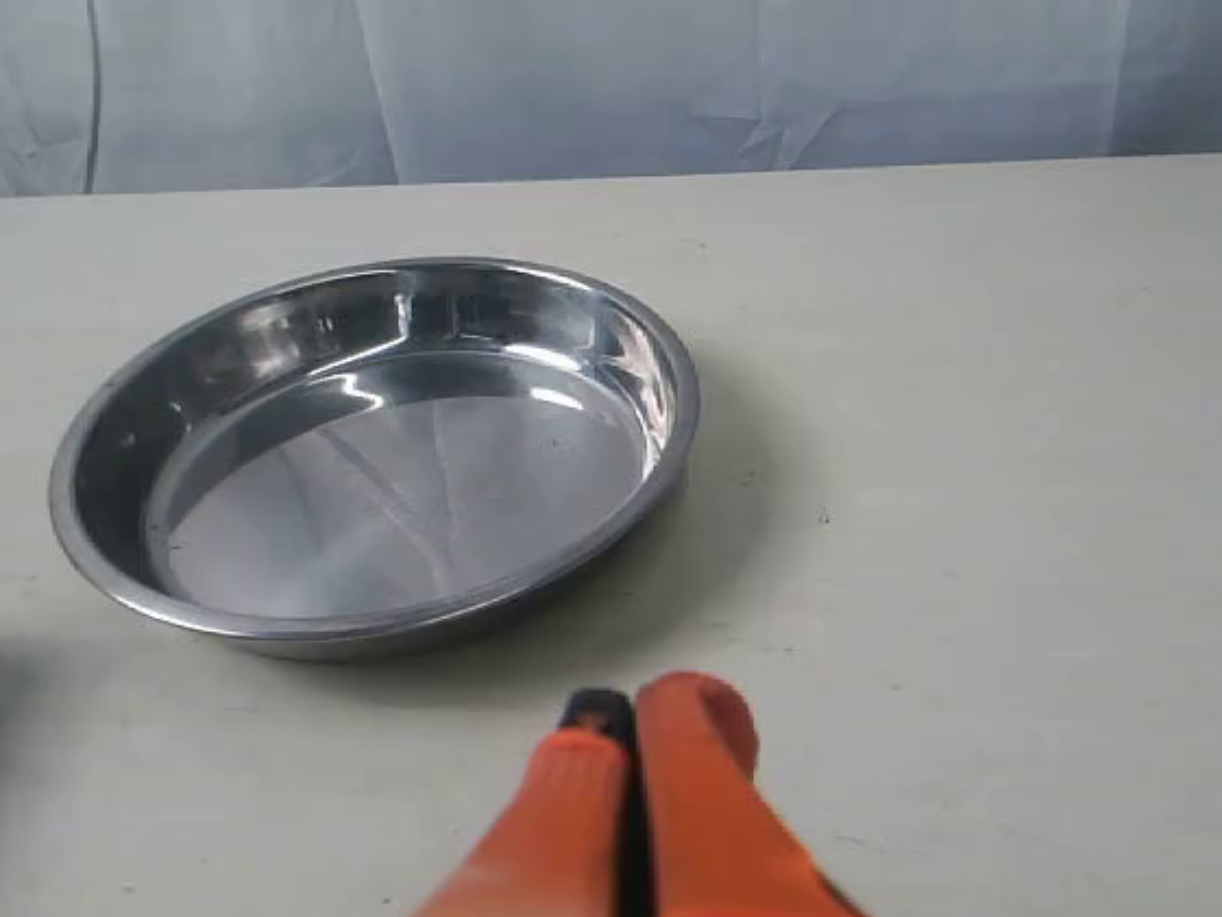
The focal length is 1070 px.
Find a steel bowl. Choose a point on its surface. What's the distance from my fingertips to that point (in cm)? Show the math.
Where the fingertips would meet: at (634, 762), depth ~ 12.0 cm
Steel bowl: at (382, 445), depth ~ 44.5 cm
Ahead = object depth - fingertip depth = 44.5 - 12.0 = 32.5 cm
Right of the fingertips ~ -10.6 cm
Down from the fingertips ~ -4.5 cm
Distance = sqrt(ahead**2 + right**2 + down**2) = sqrt(32.5**2 + (-10.6)**2 + (-4.5)**2) = 34.5 cm
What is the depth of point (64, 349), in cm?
51.6
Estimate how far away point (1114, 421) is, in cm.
43.2
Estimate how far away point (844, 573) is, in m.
0.373
